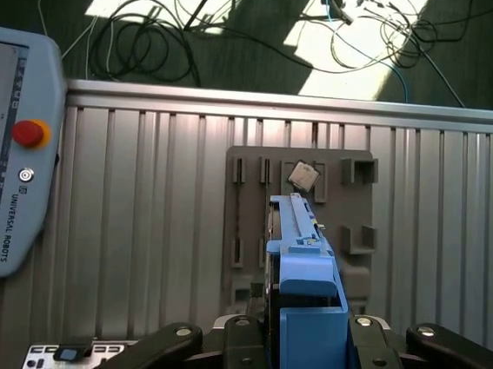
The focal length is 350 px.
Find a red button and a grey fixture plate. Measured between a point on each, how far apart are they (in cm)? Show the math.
Red button: at (28, 134), depth ~ 38.9 cm
Grey fixture plate: at (354, 204), depth ~ 48.8 cm
Offset across the image ~ 40.5 cm
Depth offset = 48.8 - 38.9 = 9.9 cm
Total distance = sqrt(offset across the image**2 + depth offset**2) = sqrt(40.5**2 + 9.9**2) = 41.7 cm
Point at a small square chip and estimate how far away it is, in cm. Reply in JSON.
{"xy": [303, 174], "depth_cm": 46.8}
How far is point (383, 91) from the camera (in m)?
1.390
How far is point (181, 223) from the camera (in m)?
0.461
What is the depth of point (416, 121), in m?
0.515
